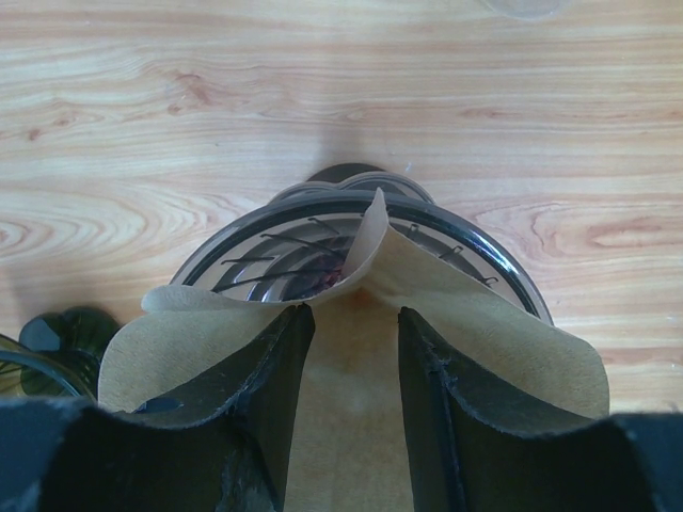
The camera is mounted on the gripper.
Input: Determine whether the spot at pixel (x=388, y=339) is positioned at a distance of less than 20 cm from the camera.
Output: Yes.
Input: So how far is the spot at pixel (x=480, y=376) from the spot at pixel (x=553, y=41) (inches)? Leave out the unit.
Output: 10.4
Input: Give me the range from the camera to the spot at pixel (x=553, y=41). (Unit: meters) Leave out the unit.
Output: 0.278
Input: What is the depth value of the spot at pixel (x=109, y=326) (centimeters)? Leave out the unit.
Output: 34.0
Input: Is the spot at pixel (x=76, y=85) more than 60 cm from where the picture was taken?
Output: No.
